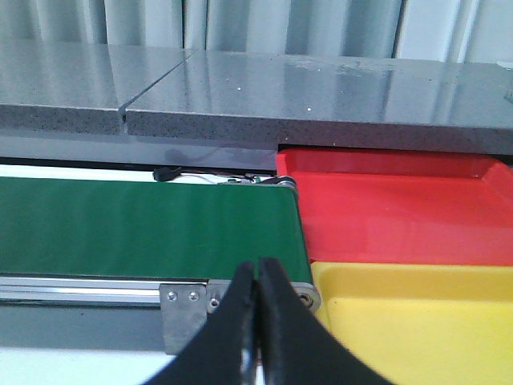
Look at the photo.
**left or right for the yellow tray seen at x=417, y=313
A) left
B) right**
B

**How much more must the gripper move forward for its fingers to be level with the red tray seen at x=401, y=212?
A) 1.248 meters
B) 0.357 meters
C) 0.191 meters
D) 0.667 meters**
B

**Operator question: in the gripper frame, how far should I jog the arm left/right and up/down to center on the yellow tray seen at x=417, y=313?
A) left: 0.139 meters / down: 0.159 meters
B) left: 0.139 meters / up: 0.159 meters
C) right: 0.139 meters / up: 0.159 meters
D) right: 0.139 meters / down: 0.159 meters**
D

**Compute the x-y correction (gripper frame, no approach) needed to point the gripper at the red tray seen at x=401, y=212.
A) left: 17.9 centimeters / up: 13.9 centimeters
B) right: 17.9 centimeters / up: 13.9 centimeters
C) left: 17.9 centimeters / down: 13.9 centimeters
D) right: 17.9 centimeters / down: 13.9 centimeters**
D

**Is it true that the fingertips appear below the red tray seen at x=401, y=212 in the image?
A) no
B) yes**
B

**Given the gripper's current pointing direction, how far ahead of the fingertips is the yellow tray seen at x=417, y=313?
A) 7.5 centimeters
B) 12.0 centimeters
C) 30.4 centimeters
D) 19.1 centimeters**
D

